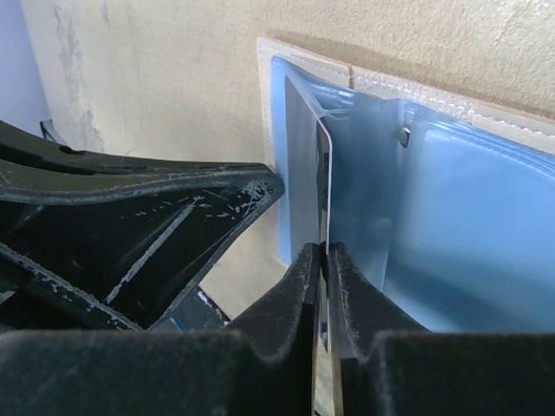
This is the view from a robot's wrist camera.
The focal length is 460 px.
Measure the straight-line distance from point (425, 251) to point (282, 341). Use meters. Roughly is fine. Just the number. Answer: 0.08
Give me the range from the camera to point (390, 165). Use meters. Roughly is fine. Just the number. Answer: 0.14
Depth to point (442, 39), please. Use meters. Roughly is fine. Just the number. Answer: 0.12
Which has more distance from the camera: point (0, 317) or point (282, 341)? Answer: point (0, 317)
